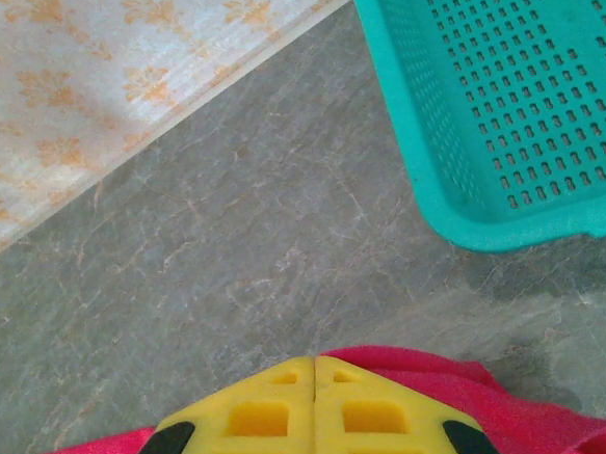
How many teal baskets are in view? There is one teal basket in view.
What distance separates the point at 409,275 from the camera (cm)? 29.2cm.
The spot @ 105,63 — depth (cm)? 41.1cm.
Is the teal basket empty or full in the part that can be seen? The visible part of the teal basket is empty.
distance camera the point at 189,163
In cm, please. 43.2cm.
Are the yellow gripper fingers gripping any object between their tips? No, the yellow fingertips are closed together with no object visible between them.
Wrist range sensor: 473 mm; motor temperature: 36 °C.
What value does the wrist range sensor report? The wrist range sensor reports 473 mm.
